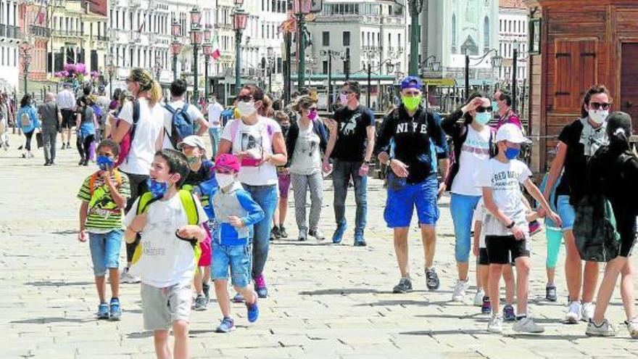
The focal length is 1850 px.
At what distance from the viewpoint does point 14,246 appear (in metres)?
19.8

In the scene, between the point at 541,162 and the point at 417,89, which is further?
the point at 541,162

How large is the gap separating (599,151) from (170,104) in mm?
4643

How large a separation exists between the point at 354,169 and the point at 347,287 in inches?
196

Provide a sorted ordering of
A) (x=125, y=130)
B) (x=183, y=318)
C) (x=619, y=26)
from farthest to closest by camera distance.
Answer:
(x=619, y=26) > (x=125, y=130) > (x=183, y=318)

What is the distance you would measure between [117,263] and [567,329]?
132 inches

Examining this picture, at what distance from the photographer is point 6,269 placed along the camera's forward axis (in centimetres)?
1734

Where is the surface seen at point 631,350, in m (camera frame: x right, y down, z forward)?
(2.04, 1.11, 12.03)

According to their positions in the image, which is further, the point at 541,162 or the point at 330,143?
the point at 541,162

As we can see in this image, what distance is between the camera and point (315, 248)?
65.2 feet

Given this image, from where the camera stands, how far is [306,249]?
19.8 meters

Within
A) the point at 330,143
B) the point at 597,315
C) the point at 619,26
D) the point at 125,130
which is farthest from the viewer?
the point at 619,26

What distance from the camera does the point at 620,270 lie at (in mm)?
12805

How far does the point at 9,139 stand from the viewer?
63.5 metres

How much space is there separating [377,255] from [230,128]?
4.40 meters

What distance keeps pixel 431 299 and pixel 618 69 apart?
13339mm

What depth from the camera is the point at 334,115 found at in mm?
20719

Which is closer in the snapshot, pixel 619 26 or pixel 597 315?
pixel 597 315

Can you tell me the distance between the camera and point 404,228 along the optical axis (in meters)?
15.5

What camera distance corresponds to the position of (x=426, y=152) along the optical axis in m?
15.6

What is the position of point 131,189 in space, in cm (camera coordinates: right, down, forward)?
(-157, 9, 1553)

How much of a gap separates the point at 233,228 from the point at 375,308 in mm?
1699

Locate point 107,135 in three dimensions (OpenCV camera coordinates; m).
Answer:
(-2.06, -0.43, 18.00)
